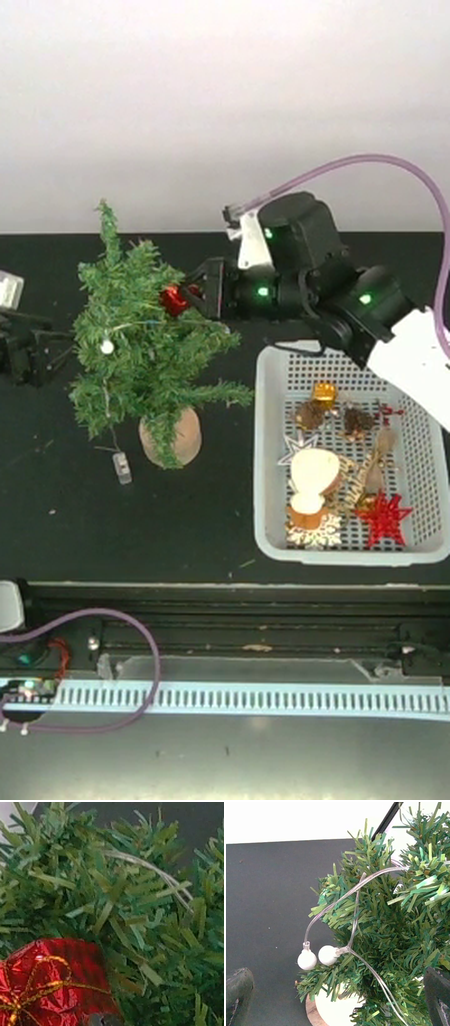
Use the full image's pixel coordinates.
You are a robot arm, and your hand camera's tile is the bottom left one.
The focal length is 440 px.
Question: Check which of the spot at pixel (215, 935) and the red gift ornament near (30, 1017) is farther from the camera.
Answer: the spot at pixel (215, 935)

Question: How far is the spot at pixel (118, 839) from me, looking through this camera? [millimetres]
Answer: 202 millimetres

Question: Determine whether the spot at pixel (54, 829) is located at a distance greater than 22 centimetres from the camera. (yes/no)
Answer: no

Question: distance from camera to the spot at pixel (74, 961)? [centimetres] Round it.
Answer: 10 centimetres

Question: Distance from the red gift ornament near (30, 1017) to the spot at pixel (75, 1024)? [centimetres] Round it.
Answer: 1 centimetre

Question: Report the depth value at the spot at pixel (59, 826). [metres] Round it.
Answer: 0.15 metres

